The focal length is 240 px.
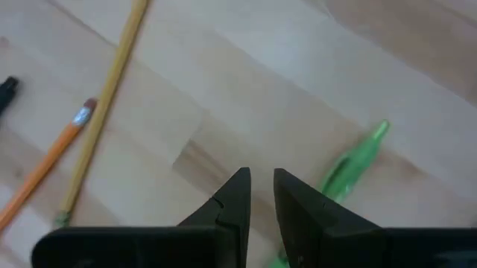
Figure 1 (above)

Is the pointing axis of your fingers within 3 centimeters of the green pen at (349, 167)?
no

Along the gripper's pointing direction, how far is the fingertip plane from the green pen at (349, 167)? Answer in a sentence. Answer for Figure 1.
Along where the gripper points, the separation between its tips and the green pen at (349, 167) is 2.6 centimeters.

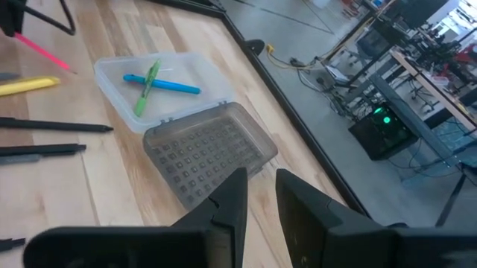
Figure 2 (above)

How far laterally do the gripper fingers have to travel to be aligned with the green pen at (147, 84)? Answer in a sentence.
Taken left-right from the claw, the green pen at (147, 84) is located 16.5 centimeters to the left.

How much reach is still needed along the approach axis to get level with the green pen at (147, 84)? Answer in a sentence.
Only counting the approach direction, the green pen at (147, 84) is forward of the fingertip plane by 31.4 centimeters.

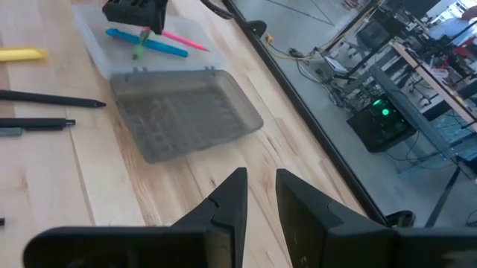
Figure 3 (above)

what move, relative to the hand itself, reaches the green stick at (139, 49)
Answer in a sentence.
Relative to the gripper's fingertips, the green stick at (139, 49) is positioned 17.8 centimeters to the left, 4.9 centimeters up and 33.0 centimeters forward.

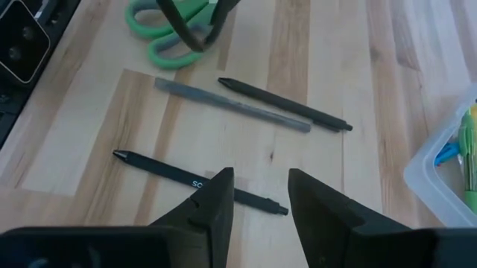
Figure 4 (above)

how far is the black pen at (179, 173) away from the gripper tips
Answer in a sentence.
The straight-line distance between the gripper tips and the black pen at (179, 173) is 9.6 centimeters.

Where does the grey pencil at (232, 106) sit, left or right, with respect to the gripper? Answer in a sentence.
To center on the grey pencil at (232, 106), the arm must translate left.

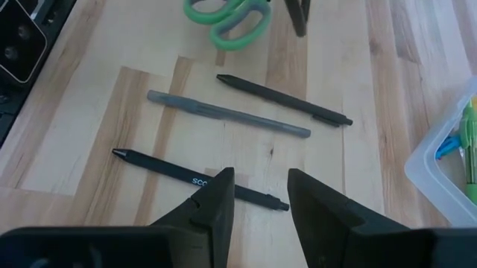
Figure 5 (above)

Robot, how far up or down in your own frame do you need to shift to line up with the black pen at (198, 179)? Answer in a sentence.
To line the gripper up with the black pen at (198, 179) in its own frame, it must move 4.2 centimeters down.

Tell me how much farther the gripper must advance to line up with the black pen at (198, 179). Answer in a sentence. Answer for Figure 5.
Moving straight along its axis, the tool tip reaches the level of the black pen at (198, 179) after 6.7 centimeters.

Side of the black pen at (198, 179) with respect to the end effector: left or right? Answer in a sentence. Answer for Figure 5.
To line up with the black pen at (198, 179), the gripper must shift left.

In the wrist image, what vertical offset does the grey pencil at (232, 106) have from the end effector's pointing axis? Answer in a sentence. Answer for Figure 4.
On the wrist cam picture, the grey pencil at (232, 106) is away from where the fingers aim, vertically, by 0.2 centimeters up.

